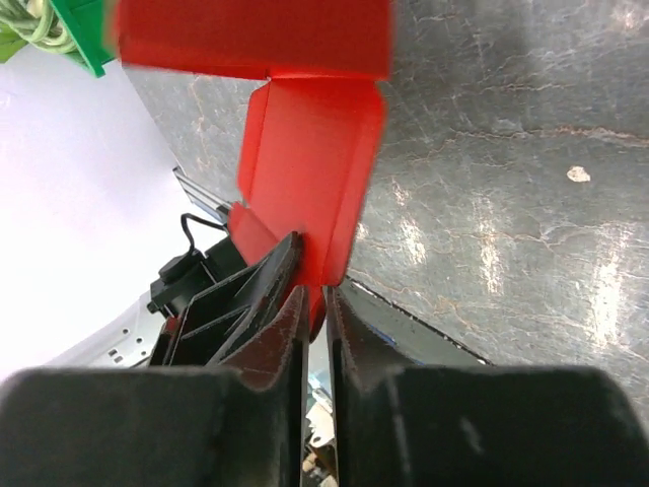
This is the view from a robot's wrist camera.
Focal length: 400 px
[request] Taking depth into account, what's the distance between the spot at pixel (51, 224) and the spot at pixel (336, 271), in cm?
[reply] 68.4 centimeters.
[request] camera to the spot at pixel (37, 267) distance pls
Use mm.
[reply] 664 millimeters.
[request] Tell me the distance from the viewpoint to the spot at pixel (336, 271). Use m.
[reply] 0.149 meters.
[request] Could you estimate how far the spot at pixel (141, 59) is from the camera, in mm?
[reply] 93 millimeters.
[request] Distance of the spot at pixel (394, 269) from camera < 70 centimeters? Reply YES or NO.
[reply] YES.
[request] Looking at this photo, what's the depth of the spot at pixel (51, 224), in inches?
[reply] 25.8 inches.
